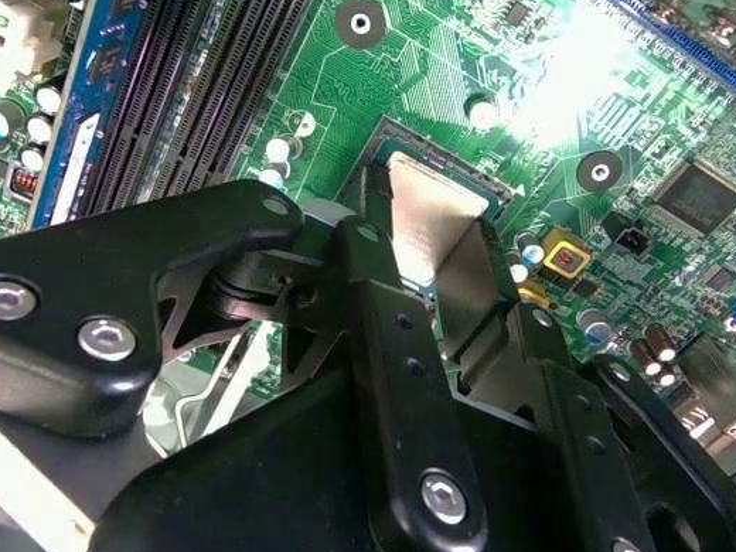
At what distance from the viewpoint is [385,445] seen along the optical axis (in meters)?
0.07

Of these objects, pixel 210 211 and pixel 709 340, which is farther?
pixel 709 340

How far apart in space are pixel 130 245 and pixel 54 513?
0.121 ft

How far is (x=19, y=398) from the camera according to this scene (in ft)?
0.20

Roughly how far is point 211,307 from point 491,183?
0.280ft

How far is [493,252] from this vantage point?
14.1 cm

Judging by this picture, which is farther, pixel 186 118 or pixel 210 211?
pixel 186 118

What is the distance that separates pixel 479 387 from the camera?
120 millimetres

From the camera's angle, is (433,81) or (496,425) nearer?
(496,425)

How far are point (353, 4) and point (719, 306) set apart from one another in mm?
143

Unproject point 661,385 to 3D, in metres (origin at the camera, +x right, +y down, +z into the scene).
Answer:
(0.101, 0.038, 0.191)

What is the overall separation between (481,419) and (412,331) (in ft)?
0.06

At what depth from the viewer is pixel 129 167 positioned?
0.15 metres

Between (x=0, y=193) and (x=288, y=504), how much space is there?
0.15 metres

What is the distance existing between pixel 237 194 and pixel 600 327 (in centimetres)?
12.1

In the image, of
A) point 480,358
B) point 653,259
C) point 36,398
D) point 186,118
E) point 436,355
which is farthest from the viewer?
point 653,259

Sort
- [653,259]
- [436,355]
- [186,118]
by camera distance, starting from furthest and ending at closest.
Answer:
[653,259], [186,118], [436,355]

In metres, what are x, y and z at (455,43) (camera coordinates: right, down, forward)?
(0.021, -0.057, 0.135)

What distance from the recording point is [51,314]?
6.6cm

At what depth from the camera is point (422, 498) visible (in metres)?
0.06

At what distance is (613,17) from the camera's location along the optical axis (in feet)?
0.43

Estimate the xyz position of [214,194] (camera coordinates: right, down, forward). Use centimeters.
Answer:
(-2.8, -1.5, 10.3)

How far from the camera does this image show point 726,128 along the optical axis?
0.14 metres
